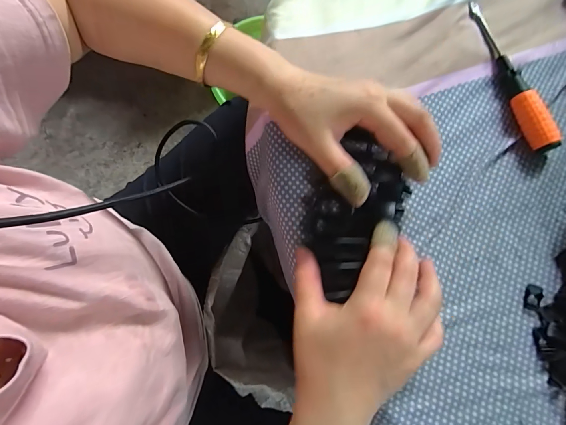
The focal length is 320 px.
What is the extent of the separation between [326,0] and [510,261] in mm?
296

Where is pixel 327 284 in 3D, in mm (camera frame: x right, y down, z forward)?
(34, 56, 252)

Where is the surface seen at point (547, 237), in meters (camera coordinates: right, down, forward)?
(0.230, 0.022, 0.287)

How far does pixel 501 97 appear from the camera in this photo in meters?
0.307

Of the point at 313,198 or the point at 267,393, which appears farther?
the point at 267,393

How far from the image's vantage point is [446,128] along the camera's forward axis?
11.84 inches

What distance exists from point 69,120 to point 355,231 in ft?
4.112

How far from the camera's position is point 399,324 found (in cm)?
21.6

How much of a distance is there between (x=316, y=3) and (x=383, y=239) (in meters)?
0.243

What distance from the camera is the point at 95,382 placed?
0.216m

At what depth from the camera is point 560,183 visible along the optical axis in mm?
293

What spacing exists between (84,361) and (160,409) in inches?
3.13

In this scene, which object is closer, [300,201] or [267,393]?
[300,201]

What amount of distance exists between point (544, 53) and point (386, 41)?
0.502 feet

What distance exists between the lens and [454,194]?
0.287 m

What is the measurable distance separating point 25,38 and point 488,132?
37.7 centimetres

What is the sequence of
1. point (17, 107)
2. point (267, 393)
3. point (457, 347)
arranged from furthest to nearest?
1. point (267, 393)
2. point (457, 347)
3. point (17, 107)

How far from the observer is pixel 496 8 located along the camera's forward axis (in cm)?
32.4

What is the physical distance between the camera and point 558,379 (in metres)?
0.260

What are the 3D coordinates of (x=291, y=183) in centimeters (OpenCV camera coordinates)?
(0.7, -2.6, 28.2)

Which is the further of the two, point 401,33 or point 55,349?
point 401,33

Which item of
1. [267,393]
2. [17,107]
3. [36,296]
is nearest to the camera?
[36,296]

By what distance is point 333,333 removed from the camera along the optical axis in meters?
0.215
